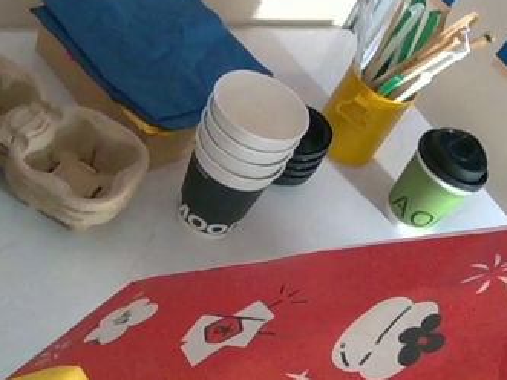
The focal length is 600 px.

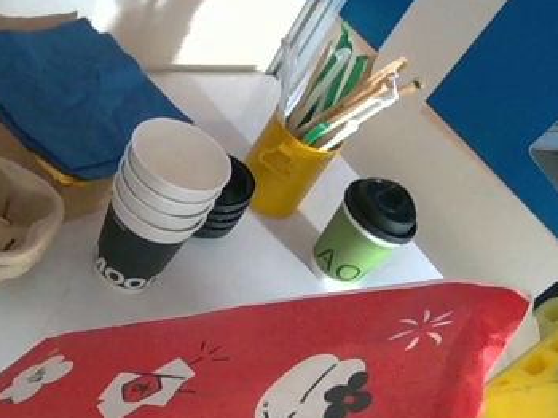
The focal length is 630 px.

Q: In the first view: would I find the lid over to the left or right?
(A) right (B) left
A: A
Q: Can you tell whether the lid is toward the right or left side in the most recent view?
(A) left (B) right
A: B
